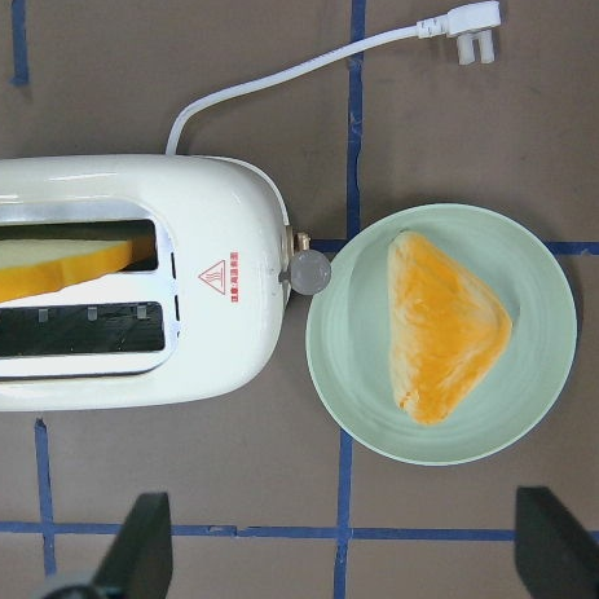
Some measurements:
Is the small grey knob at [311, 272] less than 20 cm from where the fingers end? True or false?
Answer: True
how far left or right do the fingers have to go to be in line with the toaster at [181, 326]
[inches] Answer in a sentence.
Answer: Measured sideways from the fingers, the position of the toaster at [181, 326] is 2.7 in to the left.
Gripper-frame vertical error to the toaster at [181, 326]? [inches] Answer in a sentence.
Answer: The TCP, moving up or down in the tool frame to center on the toaster at [181, 326], needs to go 0.9 in up.
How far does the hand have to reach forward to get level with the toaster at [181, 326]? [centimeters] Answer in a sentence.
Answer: Moving straight along its axis, the tool tip reaches the level of the toaster at [181, 326] after 14.2 cm.
